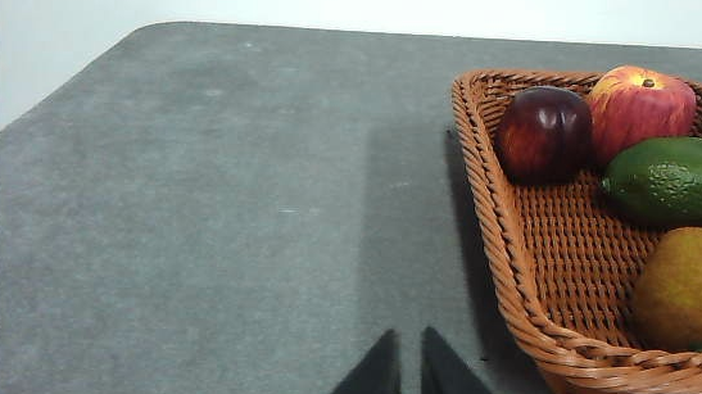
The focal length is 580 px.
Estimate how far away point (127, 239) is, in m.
0.338
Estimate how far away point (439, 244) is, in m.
0.352
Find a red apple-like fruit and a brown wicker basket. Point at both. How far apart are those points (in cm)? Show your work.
Red apple-like fruit: at (637, 103), depth: about 37.1 cm
Brown wicker basket: at (565, 259), depth: about 32.8 cm
Gap across the image: about 11.1 cm
Depth gap = 37.1 - 32.8 = 4.3 cm
Straight-line distance = sqrt(gap across the image^2 + depth gap^2) = sqrt(11.1^2 + 4.3^2) = 11.9 cm
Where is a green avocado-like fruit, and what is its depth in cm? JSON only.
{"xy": [665, 180], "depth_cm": 33.3}
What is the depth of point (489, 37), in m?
0.722
